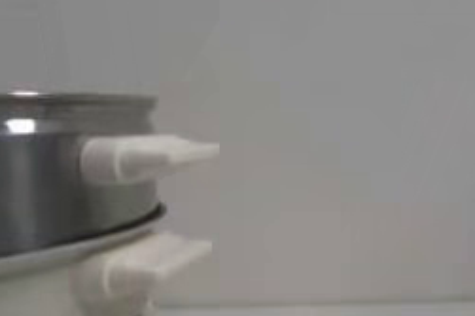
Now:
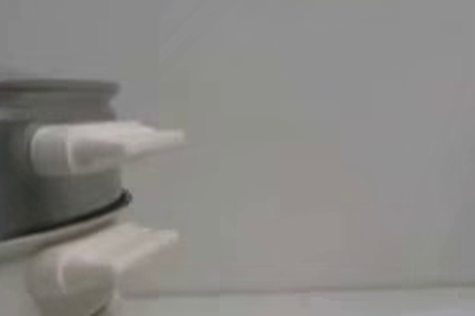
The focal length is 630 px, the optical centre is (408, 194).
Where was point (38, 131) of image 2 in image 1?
[88, 142]
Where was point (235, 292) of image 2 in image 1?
[255, 305]
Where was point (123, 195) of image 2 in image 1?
[159, 207]
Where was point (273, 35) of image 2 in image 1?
[295, 52]
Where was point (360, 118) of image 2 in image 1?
[380, 134]
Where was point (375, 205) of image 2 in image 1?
[394, 219]
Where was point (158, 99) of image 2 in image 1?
[182, 115]
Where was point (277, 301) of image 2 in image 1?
[297, 314]
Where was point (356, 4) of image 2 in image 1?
[377, 23]
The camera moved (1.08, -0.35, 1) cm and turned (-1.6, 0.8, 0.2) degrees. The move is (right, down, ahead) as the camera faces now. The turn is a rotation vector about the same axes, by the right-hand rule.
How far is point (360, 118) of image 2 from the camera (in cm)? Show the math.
In image 1: (380, 134)
Lens distortion: small
Corrected for the turn = (380, 134) rotated by (1.6, -0.8, -0.2) degrees = (371, 116)
Parallax in x = 371 - 360 = 11 px
Pixels from centre = 371 - 408 = -37 px
Depth = (focal length * move right - pixels from centre * move ahead) / parallax = (630 * 1.08 - (-37) * 1) / 11 = (680.4 - (-37)) / 11 = 717.4 / 11 = 65.2 cm
